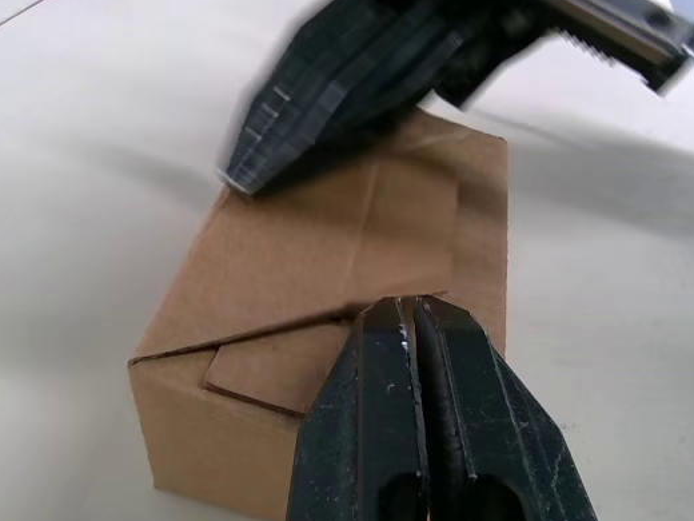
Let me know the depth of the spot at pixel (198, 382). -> 3.5 in
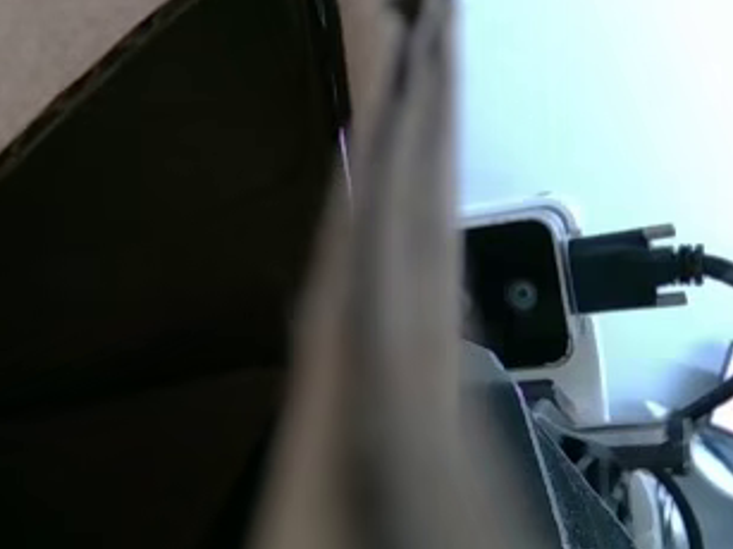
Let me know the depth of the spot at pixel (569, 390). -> 10.1 in
